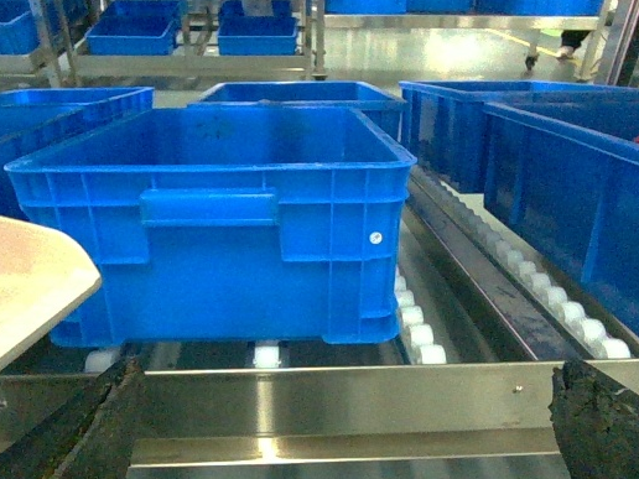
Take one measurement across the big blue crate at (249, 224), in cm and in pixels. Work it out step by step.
Real size ≈ 27.3 cm
Edges: (57, 227), (397, 223)
Size in the image = √((397 - 57)² + (227 - 223)²) = 340 px
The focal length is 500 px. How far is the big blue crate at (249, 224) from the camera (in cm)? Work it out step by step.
Distance from the camera = focal length · real size / size in the image = 500 · 27.3 / 340 = 40.1 cm
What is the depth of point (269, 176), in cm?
37.9
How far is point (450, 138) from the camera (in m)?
0.939
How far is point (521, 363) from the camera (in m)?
0.400
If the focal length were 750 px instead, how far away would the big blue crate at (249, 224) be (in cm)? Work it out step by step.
Distance from the camera = focal length · real size / size in the image = 750 · 27.3 / 340 = 60.2 cm
